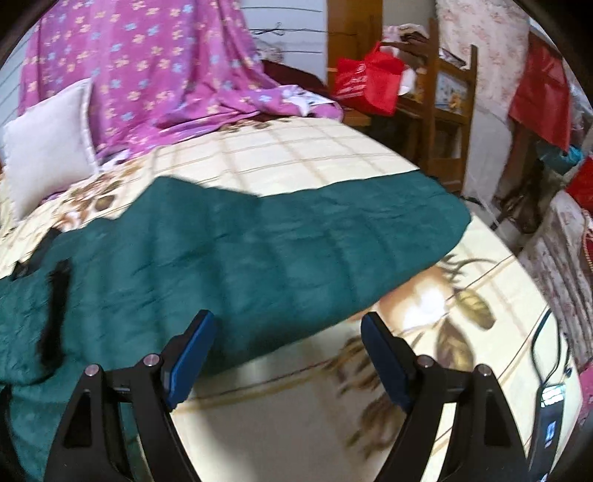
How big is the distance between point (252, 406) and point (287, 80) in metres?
0.987

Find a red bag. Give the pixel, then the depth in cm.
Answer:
(366,85), 65.2 cm

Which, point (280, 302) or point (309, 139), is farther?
point (309, 139)

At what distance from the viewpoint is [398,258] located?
180mm

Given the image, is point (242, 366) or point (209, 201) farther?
point (209, 201)

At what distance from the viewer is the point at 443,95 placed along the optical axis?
1.888ft

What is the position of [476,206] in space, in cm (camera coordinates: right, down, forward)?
(121.0, -29.7, 104.5)

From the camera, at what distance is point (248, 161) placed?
1.155 ft

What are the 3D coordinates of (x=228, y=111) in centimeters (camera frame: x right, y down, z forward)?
(-19.6, -47.3, 63.5)

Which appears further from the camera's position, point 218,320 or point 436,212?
point 436,212

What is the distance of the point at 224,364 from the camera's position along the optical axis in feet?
0.422

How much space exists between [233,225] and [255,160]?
21.6 cm

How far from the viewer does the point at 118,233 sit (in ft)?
0.449

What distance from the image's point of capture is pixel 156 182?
0.554 ft

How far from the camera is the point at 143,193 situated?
0.164 m

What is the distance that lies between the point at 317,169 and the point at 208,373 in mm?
299

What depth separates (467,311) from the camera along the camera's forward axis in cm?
15.7

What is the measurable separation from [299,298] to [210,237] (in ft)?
0.258
